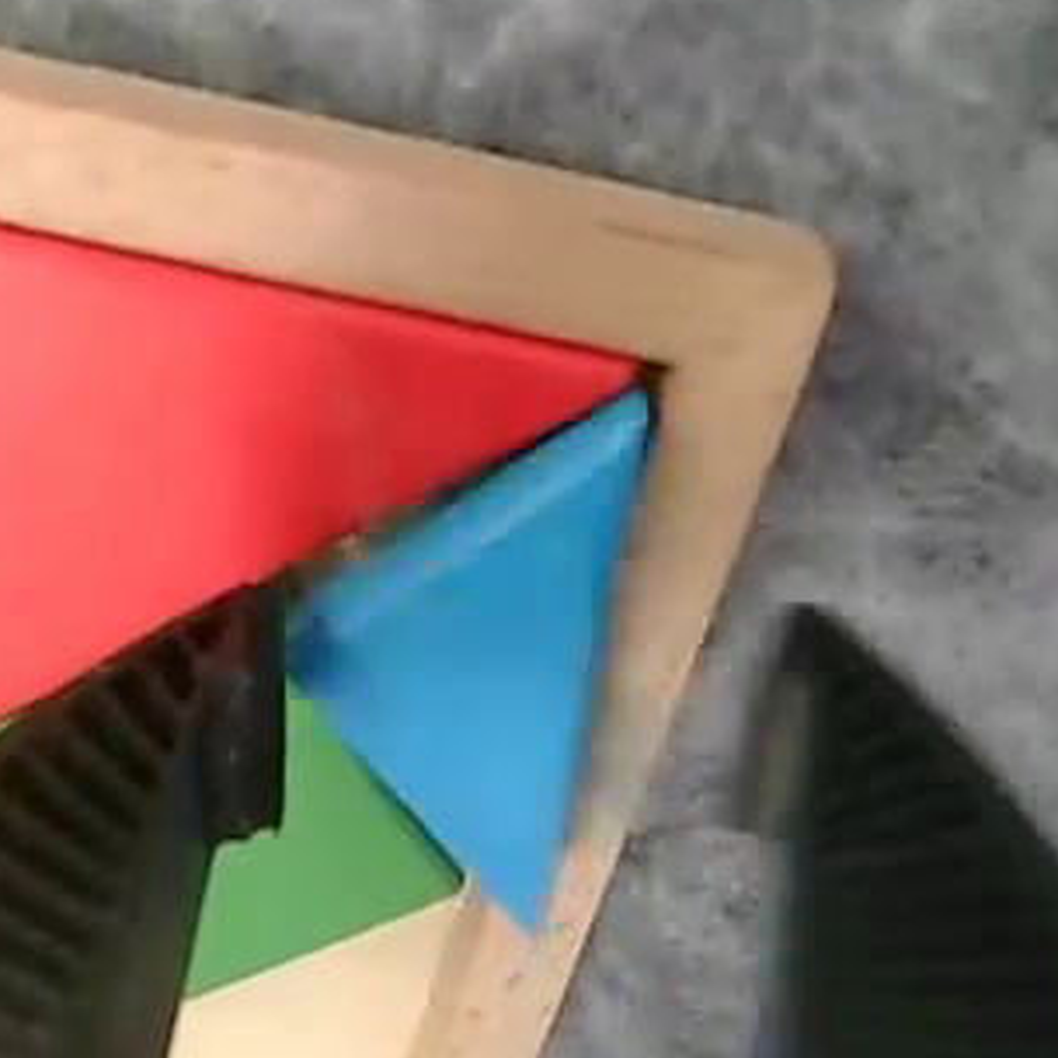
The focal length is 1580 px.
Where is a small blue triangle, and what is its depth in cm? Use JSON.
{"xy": [450, 652], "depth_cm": 12.4}
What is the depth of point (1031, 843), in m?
0.10
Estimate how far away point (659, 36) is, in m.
0.12
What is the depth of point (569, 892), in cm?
14.5
